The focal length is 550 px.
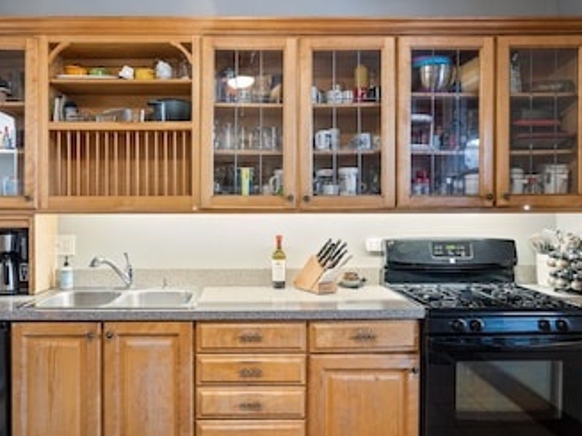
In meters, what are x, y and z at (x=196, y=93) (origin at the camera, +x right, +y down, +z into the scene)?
(-0.48, -0.63, 2.75)

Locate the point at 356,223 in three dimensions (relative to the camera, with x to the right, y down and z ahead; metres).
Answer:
(0.37, 0.03, 3.13)

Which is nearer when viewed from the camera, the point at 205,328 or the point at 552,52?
the point at 205,328

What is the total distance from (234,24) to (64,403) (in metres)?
1.96

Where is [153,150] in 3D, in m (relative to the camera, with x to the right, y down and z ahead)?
(-0.73, -0.36, 2.87)

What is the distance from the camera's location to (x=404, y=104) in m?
2.81

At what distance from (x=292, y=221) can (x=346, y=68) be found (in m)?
0.88

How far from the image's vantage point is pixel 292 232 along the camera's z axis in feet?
10.2

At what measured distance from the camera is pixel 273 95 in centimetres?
281

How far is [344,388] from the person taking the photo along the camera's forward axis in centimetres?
246

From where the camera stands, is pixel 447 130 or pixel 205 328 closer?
pixel 205 328

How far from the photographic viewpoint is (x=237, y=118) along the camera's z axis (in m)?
2.83

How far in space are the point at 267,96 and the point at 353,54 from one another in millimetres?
484

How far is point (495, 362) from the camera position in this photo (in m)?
2.46

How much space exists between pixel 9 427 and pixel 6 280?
0.74m

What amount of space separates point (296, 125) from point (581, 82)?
4.77ft

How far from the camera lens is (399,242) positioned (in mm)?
3029

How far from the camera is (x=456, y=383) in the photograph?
2444 mm

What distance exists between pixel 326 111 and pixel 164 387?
1.56 meters

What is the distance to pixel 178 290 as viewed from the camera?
3.02 meters
